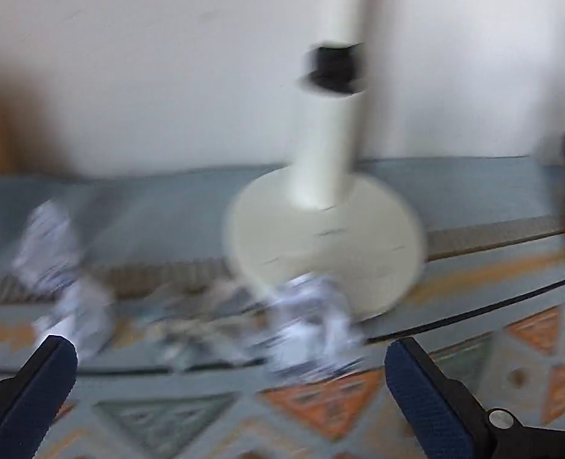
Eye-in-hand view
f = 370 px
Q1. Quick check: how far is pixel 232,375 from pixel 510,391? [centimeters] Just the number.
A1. 22.9

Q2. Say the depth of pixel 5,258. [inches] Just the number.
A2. 10.9

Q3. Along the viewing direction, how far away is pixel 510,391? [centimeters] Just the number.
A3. 24.3

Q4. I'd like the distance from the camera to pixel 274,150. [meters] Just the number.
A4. 0.391

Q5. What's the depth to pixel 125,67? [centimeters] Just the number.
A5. 28.9

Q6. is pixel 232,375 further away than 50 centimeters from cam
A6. no

